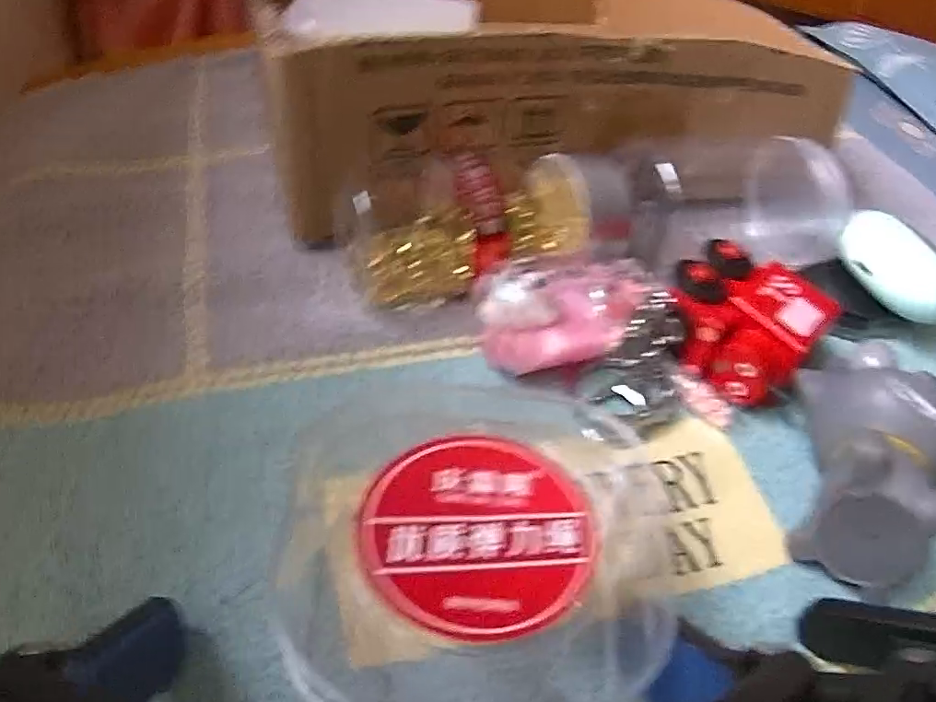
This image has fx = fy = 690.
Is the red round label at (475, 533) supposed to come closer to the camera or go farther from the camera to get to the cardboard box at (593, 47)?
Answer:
farther
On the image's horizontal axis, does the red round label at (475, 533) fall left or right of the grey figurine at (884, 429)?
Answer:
left
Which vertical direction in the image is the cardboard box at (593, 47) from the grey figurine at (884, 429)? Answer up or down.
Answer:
up
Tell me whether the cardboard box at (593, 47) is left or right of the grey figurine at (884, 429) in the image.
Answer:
left
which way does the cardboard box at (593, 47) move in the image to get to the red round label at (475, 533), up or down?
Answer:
down
